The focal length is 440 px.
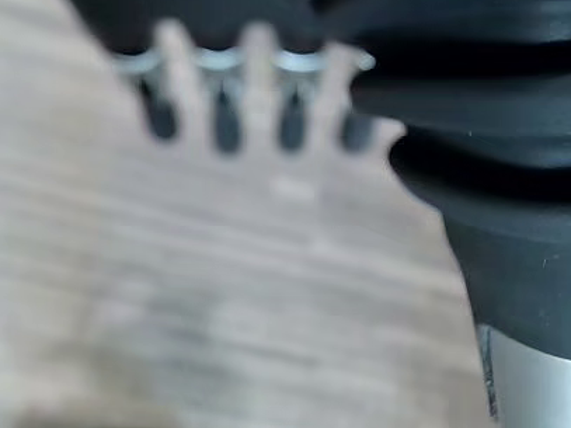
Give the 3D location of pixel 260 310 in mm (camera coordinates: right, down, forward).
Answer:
(-31, 118, 529)

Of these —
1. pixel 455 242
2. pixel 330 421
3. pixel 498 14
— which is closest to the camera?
pixel 498 14

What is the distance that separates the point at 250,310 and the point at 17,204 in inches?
12.02

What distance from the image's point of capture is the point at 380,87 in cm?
8.2

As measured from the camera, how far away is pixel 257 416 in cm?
49.0

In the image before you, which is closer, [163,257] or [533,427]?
[533,427]

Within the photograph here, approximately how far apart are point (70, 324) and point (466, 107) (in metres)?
0.517

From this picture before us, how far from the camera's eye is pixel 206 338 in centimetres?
50.8

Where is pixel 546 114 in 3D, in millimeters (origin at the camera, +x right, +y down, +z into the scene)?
(36, -14, 63)

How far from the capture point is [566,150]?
7.1 centimetres

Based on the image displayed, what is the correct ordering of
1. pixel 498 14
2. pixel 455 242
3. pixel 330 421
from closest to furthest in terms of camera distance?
pixel 498 14
pixel 455 242
pixel 330 421

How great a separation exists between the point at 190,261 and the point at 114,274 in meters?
0.088

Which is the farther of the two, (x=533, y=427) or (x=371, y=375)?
(x=371, y=375)

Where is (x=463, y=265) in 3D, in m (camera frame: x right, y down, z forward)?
(0.041, 0.012, 0.102)

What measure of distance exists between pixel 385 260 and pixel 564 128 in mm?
534

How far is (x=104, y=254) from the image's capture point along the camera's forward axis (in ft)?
1.704

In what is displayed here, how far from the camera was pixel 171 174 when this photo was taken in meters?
0.571

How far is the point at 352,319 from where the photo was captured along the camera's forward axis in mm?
546

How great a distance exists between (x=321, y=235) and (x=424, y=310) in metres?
0.164

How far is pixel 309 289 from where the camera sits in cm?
55.0

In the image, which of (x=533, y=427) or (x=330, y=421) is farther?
(x=330, y=421)

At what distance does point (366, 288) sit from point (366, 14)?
514mm

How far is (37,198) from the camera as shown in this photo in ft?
1.734
